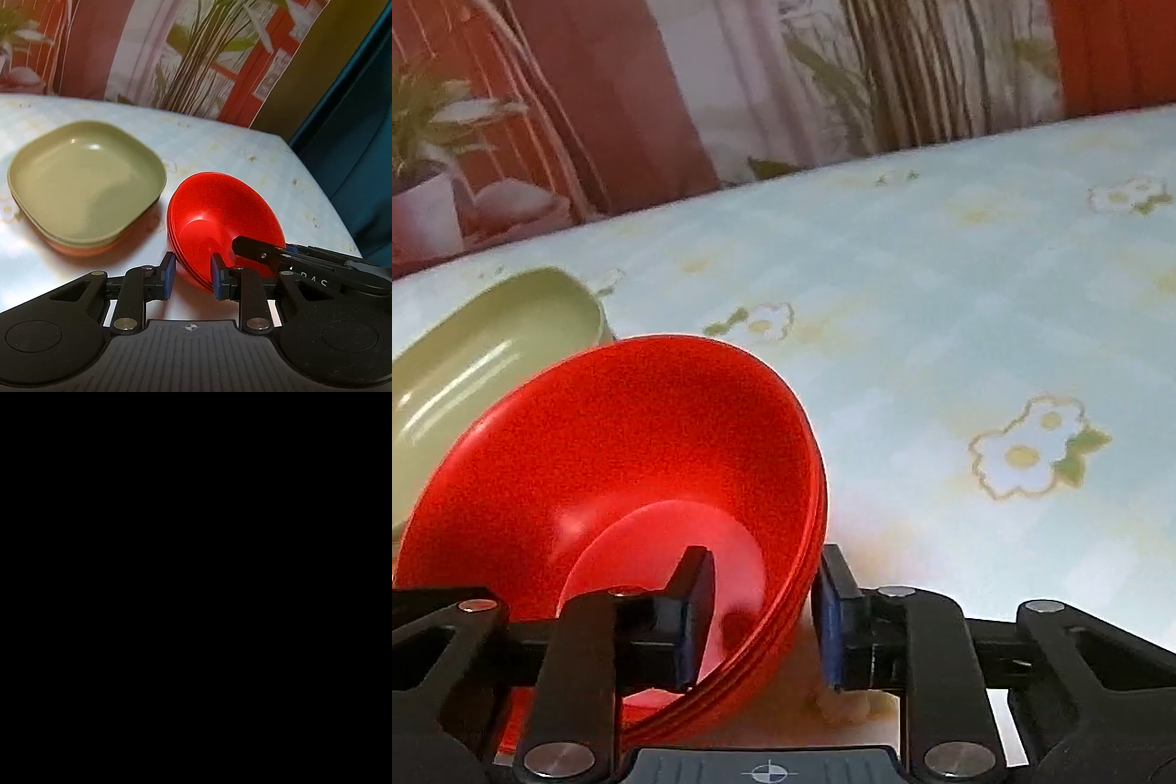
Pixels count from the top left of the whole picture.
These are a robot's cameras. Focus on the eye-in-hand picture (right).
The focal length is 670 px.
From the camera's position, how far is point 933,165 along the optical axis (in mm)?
399

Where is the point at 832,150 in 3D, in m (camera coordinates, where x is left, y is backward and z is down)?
(-0.040, -0.524, -0.194)

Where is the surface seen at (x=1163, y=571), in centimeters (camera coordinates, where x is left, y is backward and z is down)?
(-10.8, -16.7, 5.0)

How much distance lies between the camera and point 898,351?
276mm

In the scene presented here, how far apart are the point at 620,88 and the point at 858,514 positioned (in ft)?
1.46

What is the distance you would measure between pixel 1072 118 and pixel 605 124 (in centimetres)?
38.2

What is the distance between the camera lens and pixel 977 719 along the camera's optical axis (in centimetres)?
6.4

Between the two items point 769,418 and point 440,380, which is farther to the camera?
point 440,380

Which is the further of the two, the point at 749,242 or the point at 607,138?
the point at 607,138

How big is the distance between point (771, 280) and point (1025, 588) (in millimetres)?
218

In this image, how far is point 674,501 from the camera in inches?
7.50

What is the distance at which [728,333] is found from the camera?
32.5 centimetres

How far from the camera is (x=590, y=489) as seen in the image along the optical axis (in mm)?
190

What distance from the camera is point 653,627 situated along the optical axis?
3.85 inches

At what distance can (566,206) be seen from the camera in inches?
24.09

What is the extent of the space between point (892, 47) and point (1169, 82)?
0.21 meters

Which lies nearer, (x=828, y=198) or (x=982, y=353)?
(x=982, y=353)
